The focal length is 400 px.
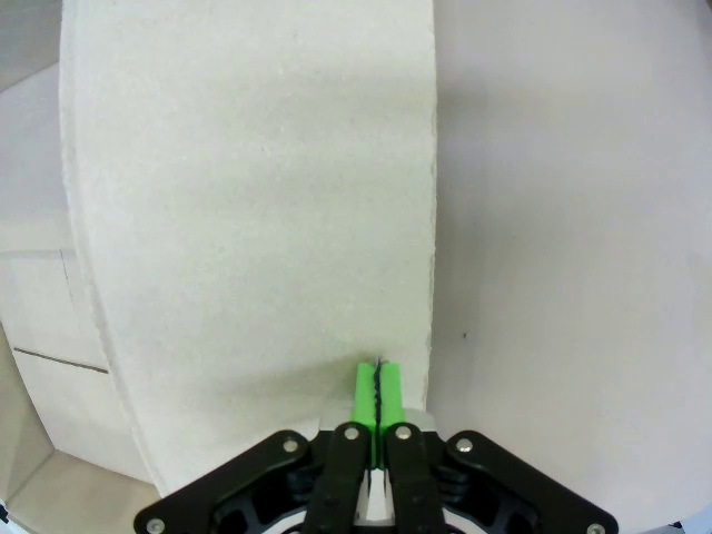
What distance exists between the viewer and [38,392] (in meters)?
0.276

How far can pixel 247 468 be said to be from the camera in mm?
88

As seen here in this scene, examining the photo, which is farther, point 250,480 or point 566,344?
point 566,344

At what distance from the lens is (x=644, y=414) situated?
8.51 inches

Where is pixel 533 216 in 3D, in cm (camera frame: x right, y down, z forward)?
(8.8, -3.0, 18.4)

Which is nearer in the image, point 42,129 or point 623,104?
point 623,104

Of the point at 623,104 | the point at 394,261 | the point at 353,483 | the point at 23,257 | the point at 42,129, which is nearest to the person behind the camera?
the point at 353,483

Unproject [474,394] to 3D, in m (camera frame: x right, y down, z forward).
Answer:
(0.070, 0.070, 0.222)

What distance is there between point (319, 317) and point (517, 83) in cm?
14.1

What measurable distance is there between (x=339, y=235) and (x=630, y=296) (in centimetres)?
17.7

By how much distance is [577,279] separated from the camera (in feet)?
0.631

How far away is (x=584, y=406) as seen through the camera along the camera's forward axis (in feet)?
0.716

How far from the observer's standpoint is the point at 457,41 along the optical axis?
0.160 meters

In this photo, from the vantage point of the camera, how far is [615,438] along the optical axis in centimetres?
22.5

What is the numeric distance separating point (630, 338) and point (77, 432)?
44.7 cm

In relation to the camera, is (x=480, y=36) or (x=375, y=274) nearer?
(x=375, y=274)

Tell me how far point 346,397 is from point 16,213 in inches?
10.74

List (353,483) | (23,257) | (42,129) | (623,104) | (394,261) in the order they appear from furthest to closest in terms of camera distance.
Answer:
(23,257), (42,129), (623,104), (394,261), (353,483)

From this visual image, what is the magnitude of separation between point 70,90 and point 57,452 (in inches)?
15.58

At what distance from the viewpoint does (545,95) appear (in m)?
0.163

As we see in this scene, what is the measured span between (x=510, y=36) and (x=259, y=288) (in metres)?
0.161

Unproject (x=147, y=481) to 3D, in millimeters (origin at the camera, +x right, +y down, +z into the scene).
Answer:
(-189, 184, 291)

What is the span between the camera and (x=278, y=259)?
12.3 centimetres
